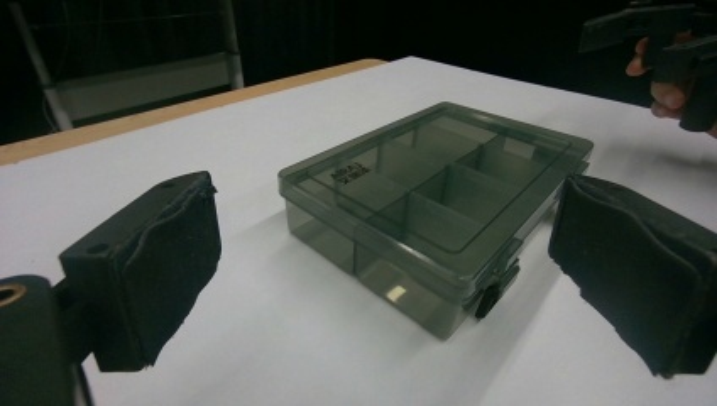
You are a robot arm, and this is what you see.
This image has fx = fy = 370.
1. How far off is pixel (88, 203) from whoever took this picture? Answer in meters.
0.270 meters
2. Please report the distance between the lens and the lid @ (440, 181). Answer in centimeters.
25.2 centimeters
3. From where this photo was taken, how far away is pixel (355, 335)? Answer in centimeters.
18.5 centimeters
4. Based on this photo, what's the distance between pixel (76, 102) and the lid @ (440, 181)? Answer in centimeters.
164.9 centimeters
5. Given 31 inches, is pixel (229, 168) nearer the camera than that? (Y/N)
Y
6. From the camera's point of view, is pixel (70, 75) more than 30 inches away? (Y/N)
Y
